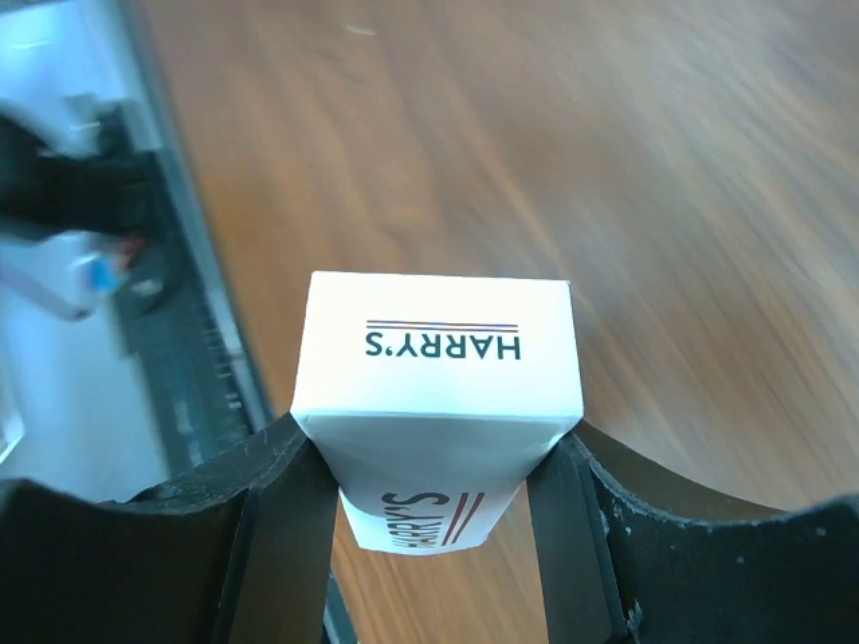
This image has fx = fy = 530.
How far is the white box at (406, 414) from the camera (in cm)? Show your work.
Real size ≈ 5.3 cm
Edges: (291, 410), (577, 420)
Apparent size = sqrt((577 - 291)^2 + (420 - 410)^2) = 286 px
Depth = focal length * real size / apparent size = 530 * 5.3 / 286 = 9.8 cm
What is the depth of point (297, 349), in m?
0.38
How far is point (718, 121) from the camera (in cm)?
22.9
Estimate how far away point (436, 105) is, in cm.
31.1
